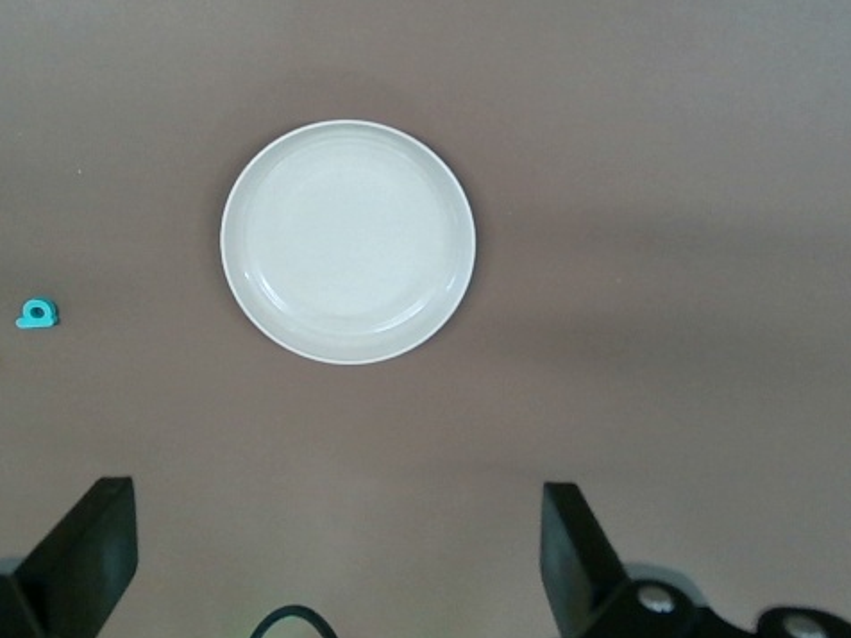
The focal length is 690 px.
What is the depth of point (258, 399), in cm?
60.4
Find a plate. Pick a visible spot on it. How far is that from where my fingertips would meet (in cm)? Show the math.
Where the fingertips would meet: pixel (345, 497), depth ≈ 16.4 cm
Plate: pixel (347, 220), depth ≈ 55.5 cm
Ahead = object depth − fingertip depth = 55.5 − 16.4 = 39.1 cm
Right of the fingertips ≈ -2.4 cm
Down from the fingertips ≈ -8.0 cm
Distance = √(ahead² + right² + down²) = √(39.1² + (-2.4)² + (-8.0)²) = 40.0 cm
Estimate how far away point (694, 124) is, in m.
0.538
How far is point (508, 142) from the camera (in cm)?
54.3
